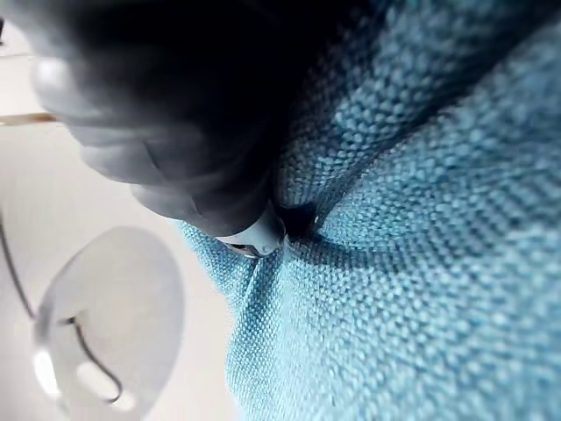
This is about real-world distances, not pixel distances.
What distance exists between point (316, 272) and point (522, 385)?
47mm

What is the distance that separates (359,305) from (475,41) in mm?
57

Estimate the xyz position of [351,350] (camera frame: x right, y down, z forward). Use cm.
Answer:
(2.0, 3.2, 6.6)

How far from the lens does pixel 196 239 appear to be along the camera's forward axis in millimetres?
113

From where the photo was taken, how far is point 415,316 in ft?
0.180

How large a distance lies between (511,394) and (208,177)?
0.224ft

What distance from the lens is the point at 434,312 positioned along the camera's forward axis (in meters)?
0.052

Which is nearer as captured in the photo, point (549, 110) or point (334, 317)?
point (549, 110)

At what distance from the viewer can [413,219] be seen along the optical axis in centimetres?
6.0

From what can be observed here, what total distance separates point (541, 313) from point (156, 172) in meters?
0.074

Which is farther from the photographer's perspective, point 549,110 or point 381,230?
point 381,230

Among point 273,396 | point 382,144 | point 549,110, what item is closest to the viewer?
point 549,110

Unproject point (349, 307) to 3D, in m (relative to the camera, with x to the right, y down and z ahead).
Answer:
(0.020, 0.022, 0.068)

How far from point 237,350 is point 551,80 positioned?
4.69 inches

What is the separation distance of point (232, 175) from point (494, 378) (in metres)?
0.063

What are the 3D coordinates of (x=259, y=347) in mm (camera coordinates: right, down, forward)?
(-5, 49, 103)

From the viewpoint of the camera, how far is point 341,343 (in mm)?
69

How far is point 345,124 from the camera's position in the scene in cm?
6.0

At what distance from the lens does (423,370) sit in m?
0.051

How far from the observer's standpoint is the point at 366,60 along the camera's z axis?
5.0 cm

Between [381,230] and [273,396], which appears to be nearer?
[381,230]

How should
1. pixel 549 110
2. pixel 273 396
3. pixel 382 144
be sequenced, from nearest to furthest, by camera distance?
pixel 549 110 → pixel 382 144 → pixel 273 396

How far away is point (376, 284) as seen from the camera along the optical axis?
6.3 cm
